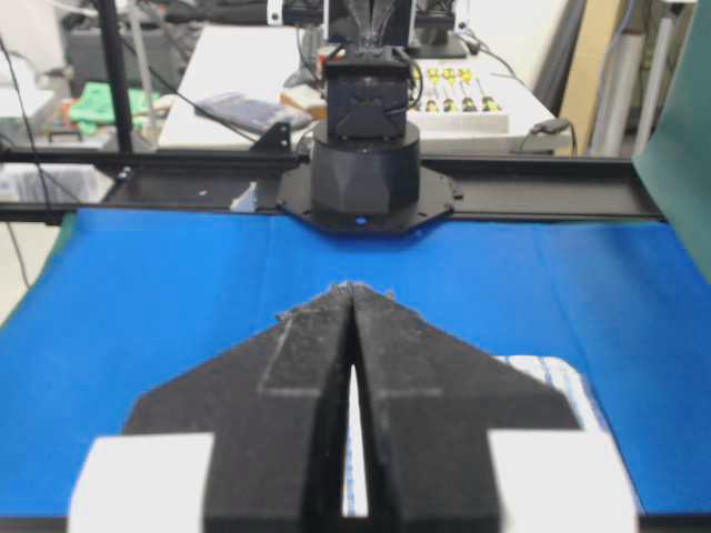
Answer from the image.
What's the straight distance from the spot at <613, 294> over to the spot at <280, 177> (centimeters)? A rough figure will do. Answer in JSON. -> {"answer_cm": 43}
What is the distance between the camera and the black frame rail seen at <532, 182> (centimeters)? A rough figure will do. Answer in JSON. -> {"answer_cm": 92}
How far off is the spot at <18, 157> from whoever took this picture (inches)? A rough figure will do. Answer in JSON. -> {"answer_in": 36}
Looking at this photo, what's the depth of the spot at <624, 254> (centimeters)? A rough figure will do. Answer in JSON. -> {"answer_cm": 77}
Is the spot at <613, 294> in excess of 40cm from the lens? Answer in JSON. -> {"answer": true}
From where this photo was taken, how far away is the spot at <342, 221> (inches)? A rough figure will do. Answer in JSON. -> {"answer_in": 31}
